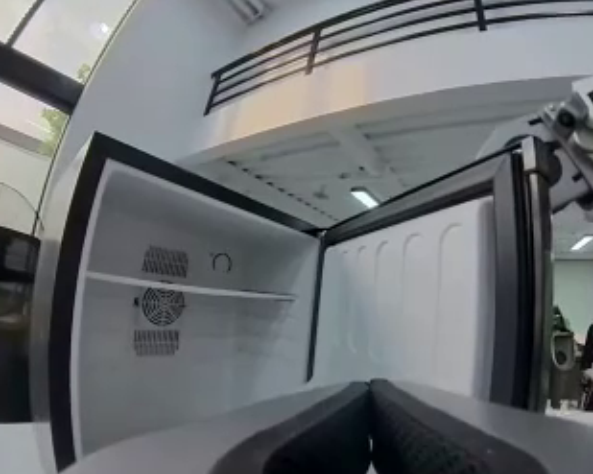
As for the spot at <423, 150> and the fridge at <183, 319>, the farther away is the spot at <423, 150>.
The camera depth at the spot at <221, 238> is 61.8 centimeters.
Along the camera's viewing axis, the spot at <390, 100> is 172.9 centimeters out.
The camera depth at the spot at <273, 344> is 57.2 centimeters.
Looking at the spot at <223, 319> and the spot at <135, 254>, what sits nearer the lens is the spot at <135, 254>.
The range from the camera to the spot at <325, 33> is 254.5 centimeters.
